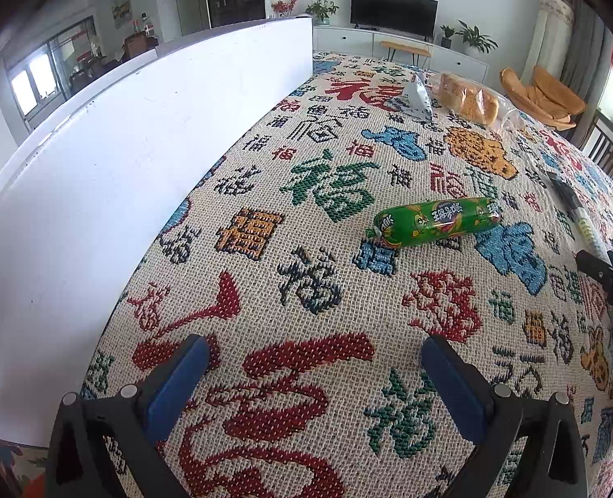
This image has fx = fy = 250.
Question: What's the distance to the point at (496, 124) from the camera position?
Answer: 0.24 m.

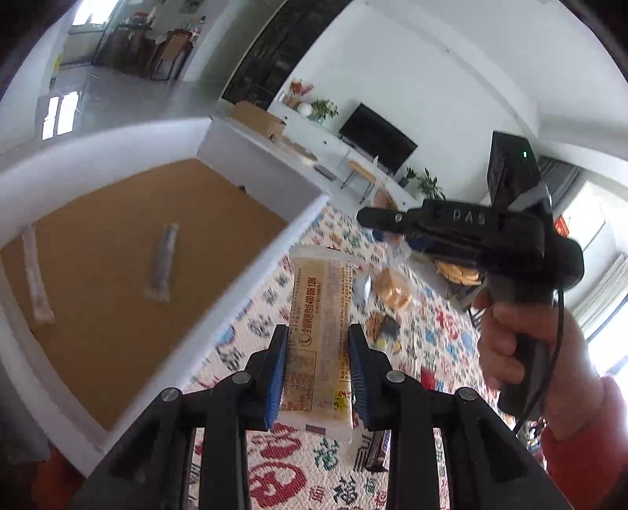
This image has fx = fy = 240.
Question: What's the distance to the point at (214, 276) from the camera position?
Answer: 0.29 m.

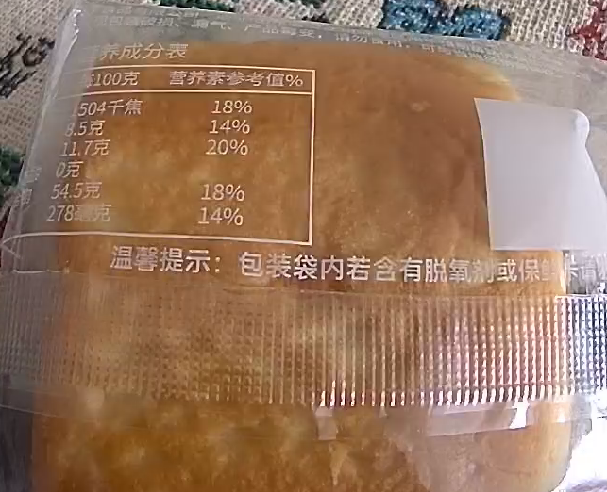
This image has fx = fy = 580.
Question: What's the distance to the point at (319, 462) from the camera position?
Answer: 0.07 m.

